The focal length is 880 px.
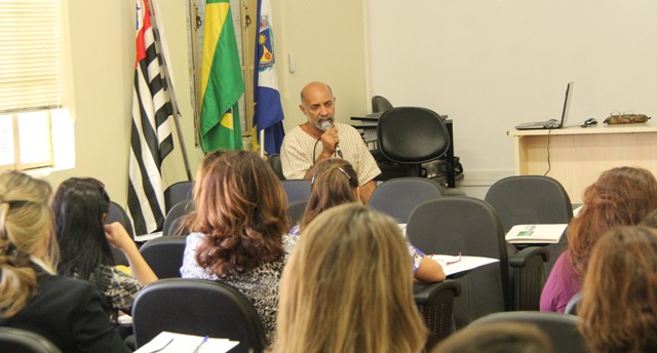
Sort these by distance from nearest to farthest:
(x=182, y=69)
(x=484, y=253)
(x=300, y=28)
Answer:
1. (x=484, y=253)
2. (x=182, y=69)
3. (x=300, y=28)

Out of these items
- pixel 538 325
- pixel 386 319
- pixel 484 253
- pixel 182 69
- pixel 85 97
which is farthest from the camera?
pixel 182 69

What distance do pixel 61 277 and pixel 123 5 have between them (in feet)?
13.0

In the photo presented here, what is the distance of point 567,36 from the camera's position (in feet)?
30.0

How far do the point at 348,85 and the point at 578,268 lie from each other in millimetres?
6978

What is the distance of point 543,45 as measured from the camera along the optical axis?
924 centimetres

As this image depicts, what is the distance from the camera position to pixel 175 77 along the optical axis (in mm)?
6574

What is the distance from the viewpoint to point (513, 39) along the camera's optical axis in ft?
30.7

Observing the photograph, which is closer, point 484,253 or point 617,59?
point 484,253

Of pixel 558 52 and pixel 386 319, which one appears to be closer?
pixel 386 319

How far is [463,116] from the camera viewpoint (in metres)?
9.65

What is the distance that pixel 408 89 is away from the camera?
991cm

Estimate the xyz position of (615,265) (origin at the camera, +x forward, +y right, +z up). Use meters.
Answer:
(1.57, 0.51, -0.16)

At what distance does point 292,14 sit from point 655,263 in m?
7.23

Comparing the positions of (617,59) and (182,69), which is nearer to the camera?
(182,69)

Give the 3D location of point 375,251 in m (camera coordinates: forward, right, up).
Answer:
(1.49, 0.08, -0.13)

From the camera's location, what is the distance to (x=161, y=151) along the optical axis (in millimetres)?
6109

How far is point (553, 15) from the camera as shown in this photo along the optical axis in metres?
9.18

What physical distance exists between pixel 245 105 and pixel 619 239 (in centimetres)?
647

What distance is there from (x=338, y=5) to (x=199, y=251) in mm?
6937

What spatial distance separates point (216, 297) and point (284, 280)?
1037mm

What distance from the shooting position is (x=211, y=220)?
282 cm

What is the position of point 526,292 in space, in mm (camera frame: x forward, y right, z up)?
(4191, 942, -555)
